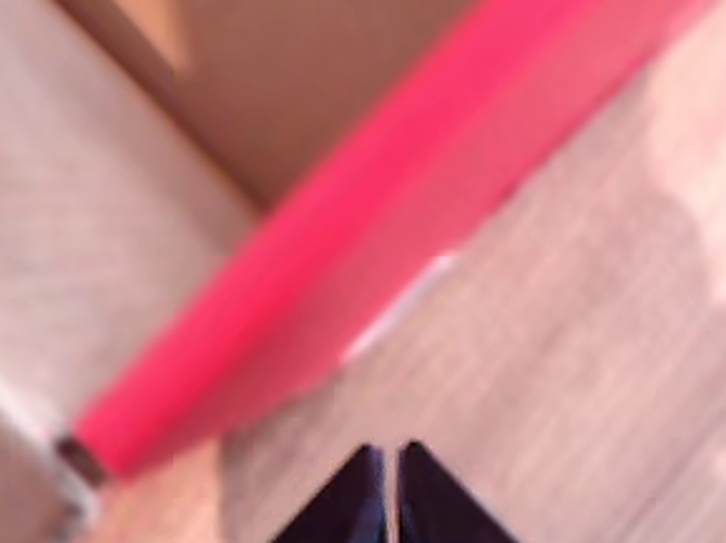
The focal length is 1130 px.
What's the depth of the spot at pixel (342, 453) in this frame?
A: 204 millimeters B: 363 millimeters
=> A
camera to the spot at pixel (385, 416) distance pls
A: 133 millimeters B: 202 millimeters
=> B
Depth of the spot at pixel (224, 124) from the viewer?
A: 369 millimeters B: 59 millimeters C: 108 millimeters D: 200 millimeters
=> D
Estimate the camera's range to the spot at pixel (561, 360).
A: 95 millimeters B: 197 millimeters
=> B
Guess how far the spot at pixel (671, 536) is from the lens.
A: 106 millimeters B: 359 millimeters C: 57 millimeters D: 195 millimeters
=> D
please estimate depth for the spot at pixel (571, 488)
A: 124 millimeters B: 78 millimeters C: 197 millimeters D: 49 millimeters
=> C
